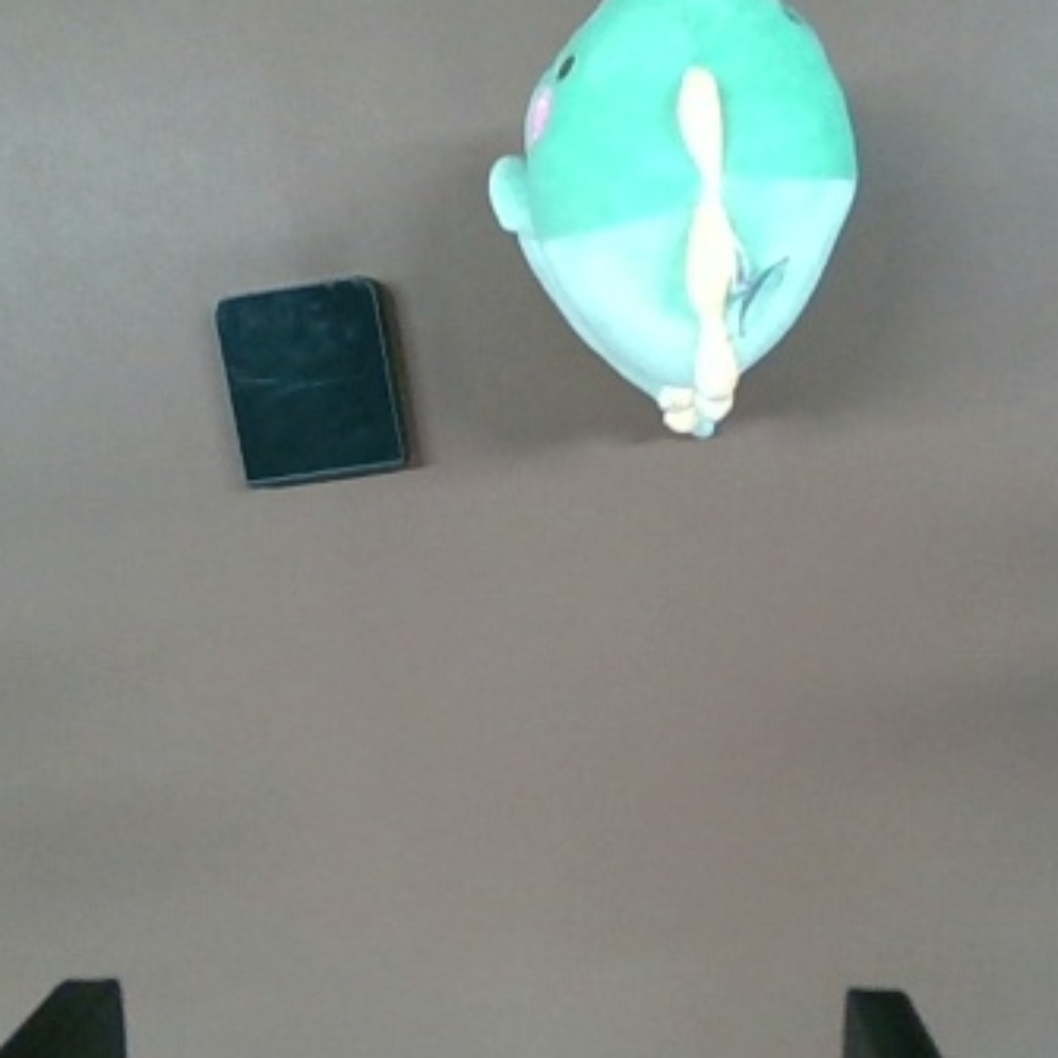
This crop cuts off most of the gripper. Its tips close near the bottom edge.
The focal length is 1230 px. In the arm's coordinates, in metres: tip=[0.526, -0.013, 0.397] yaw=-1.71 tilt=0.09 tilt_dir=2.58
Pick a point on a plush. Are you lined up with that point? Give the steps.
Plush: at (677, 191)
Going straight down, the gripper lands at: (577, 528)
Gap right in the image: about 0.035 m
Gap up in the image: about 0.128 m
Image right, in the arm's axes = (cos(yaw), sin(yaw)) = (cos(-1.71), sin(-1.71)) = (-0.139, -0.990)
Image up, in the arm's axes = (-sin(yaw), cos(yaw)) = (0.990, -0.139)
Move = gap right * image right + gap up * image up = 0.035 * (-0.139, -0.990) + 0.128 * (0.990, -0.139) = (0.122, -0.052) m
Target = tip + move = (0.526, -0.013) + (0.122, -0.052) = (0.648, -0.065) m
Distance to move = sqrt(0.122^2 + (-0.052)^2) = 0.133 m
Lined up (within 0.02 m)? 0.133 >= 0.02, so no
